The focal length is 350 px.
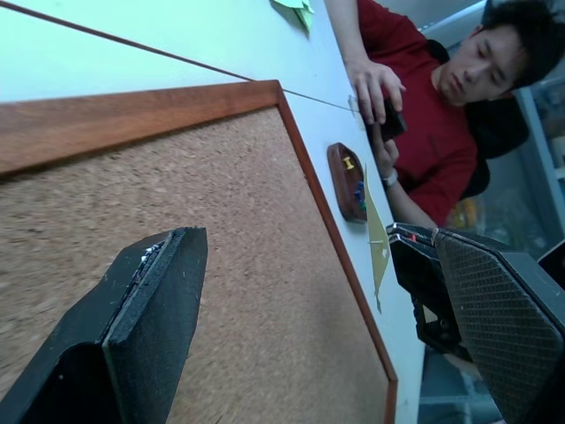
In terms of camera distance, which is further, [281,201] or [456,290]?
[281,201]

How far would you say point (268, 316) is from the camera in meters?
0.177

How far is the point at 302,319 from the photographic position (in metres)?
0.206

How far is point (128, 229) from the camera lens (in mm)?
118

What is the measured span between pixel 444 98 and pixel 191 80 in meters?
0.881

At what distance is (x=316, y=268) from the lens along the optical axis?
0.244 meters

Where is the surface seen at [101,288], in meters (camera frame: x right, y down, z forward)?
(-0.033, 0.014, 0.064)

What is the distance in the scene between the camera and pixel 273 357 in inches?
6.73

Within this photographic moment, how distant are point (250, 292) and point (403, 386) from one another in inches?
10.74

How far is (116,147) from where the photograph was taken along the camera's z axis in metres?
0.122

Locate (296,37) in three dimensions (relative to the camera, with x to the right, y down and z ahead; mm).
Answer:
(15, -190, 374)

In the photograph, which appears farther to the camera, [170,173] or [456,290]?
[170,173]

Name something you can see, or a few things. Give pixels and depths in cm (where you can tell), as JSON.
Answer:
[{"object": "person", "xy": [415, 106]}, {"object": "note", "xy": [379, 239], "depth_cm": 16.8}]

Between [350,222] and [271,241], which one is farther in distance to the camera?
[350,222]

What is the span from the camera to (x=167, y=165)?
5.59 inches

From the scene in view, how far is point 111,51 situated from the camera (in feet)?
0.457

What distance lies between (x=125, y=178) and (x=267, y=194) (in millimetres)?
100

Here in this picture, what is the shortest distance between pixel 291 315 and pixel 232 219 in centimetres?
6.7
